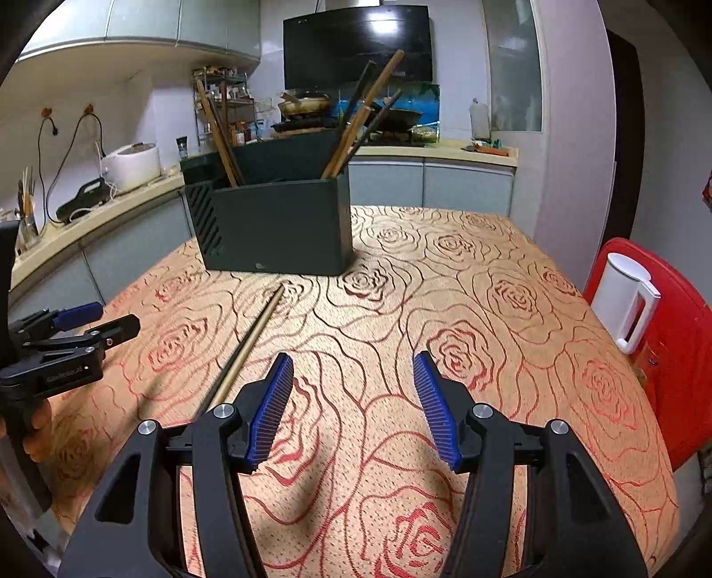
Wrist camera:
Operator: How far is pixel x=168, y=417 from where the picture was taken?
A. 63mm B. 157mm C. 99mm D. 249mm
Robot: B. 157mm
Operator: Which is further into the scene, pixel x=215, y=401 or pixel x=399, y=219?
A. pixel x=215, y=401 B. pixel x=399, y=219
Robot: B. pixel x=399, y=219
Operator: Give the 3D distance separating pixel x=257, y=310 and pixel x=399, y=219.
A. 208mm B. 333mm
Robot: B. 333mm
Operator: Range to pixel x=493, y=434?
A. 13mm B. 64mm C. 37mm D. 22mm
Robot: B. 64mm
